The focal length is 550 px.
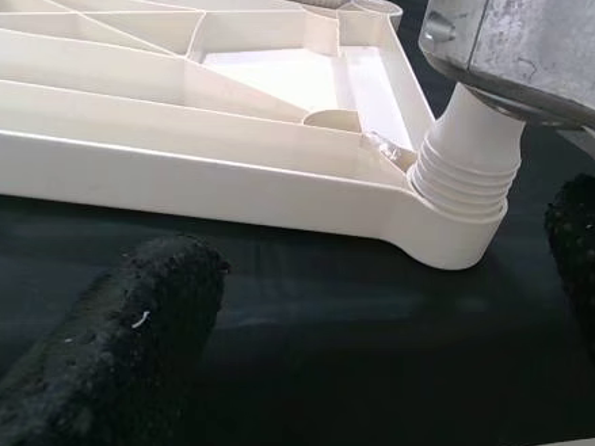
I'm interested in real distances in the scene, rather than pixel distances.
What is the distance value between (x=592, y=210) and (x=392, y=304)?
0.548 ft

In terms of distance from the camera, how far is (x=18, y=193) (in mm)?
249

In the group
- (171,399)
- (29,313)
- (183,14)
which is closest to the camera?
(171,399)

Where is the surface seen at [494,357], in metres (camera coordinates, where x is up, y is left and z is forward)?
(-0.062, -0.091, 0.250)

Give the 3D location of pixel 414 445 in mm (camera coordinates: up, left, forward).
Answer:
(-107, -56, 265)

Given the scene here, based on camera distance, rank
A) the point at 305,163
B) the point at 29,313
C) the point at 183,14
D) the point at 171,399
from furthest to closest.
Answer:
the point at 183,14 > the point at 305,163 > the point at 29,313 > the point at 171,399

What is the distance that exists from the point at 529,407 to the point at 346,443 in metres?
0.096

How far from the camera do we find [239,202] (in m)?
0.252

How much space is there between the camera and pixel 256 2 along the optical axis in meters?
0.461

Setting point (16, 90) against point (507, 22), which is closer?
point (507, 22)

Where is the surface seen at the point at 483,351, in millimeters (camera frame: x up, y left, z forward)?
(-59, -85, 248)

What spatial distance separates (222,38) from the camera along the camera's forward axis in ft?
1.403

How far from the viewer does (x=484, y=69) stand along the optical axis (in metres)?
0.096

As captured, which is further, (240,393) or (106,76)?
(106,76)

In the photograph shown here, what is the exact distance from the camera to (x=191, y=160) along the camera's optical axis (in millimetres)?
238

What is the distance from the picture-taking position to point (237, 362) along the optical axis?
220 millimetres

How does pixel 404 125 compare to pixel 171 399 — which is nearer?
pixel 171 399

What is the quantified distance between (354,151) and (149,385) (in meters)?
0.213

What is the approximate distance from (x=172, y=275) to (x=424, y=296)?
7.27 inches

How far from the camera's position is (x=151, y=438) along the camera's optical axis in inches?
2.90

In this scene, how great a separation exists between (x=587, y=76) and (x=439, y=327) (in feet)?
0.579

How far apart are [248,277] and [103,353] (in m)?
0.173

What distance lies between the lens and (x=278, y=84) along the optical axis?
39.0 cm
